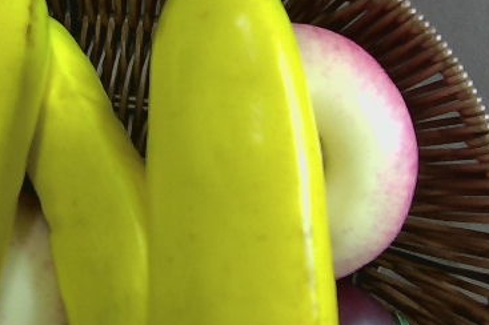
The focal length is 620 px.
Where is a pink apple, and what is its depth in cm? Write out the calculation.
Pixel: (365, 127)
Endpoints: (347, 37), (382, 249)
Apparent size = √((382 - 347)² + (249 - 37)²) = 215 px
True size ≈ 6.3 cm
Depth = focal length × true size / apparent size = 620 × 6.3 / 215 = 18.2 cm
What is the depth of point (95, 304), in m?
0.169
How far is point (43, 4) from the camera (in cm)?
18.7
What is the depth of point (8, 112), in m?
0.162
